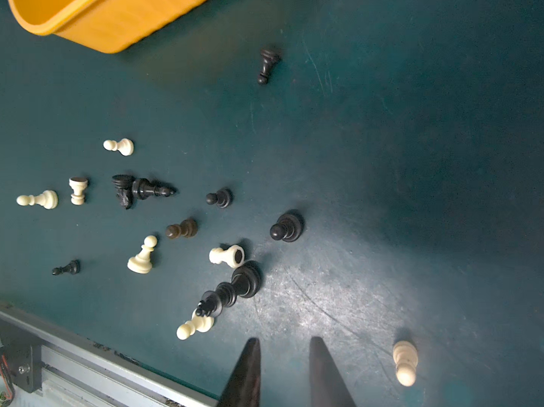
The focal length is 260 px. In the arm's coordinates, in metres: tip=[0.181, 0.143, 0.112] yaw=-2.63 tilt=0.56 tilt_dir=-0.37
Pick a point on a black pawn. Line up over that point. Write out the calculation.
Black pawn: at (285, 230)
Going straight down, the gripper lands at: (331, 275)
Offset right in the image ~ -0.028 m
Offset up in the image ~ 0.033 m
Image right, in the arm's axes = (cos(yaw), sin(yaw)) = (cos(-2.63), sin(-2.63)) = (-0.872, -0.490)
Image up, in the arm's axes = (-sin(yaw), cos(yaw)) = (0.490, -0.872)
Move = offset right * image right + offset up * image up = -0.028 * (-0.872, -0.490) + 0.033 * (0.490, -0.872) = (0.041, -0.015) m
Goal = tip + move = (0.181, 0.143) + (0.041, -0.015) = (0.222, 0.128) m
Length of the move = sqrt(0.041**2 + (-0.015)**2) = 0.044 m
Already lined up (within 0.02 m)? 0.044 >= 0.02, so no
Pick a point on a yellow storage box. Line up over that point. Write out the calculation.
Yellow storage box: at (103, 17)
Going straight down, the gripper lands at: (331, 275)
Offset right in the image ~ -0.175 m
Offset up in the image ~ 0.189 m
Image right, in the arm's axes = (cos(yaw), sin(yaw)) = (cos(-2.63), sin(-2.63)) = (-0.872, -0.490)
Image up, in the arm's axes = (-sin(yaw), cos(yaw)) = (0.490, -0.872)
Move = offset right * image right + offset up * image up = -0.175 * (-0.872, -0.490) + 0.189 * (0.490, -0.872) = (0.245, -0.079) m
Goal = tip + move = (0.181, 0.143) + (0.245, -0.079) = (0.426, 0.064) m
Length of the move = sqrt(0.245**2 + (-0.079)**2) = 0.257 m
Already lined up (within 0.02 m)? 0.257 >= 0.02, so no
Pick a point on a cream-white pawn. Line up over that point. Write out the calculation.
Cream-white pawn: at (48, 200)
Going straight down, the gripper lands at: (331, 275)
Offset right in the image ~ -0.341 m
Offset up in the image ~ 0.051 m
Image right, in the arm's axes = (cos(yaw), sin(yaw)) = (cos(-2.63), sin(-2.63)) = (-0.872, -0.490)
Image up, in the arm's axes = (-sin(yaw), cos(yaw)) = (0.490, -0.872)
Move = offset right * image right + offset up * image up = -0.341 * (-0.872, -0.490) + 0.051 * (0.490, -0.872) = (0.322, 0.123) m
Goal = tip + move = (0.181, 0.143) + (0.322, 0.123) = (0.503, 0.266) m
Length of the move = sqrt(0.322**2 + 0.123**2) = 0.345 m
Already lined up (within 0.02 m)? 0.345 >= 0.02, so no
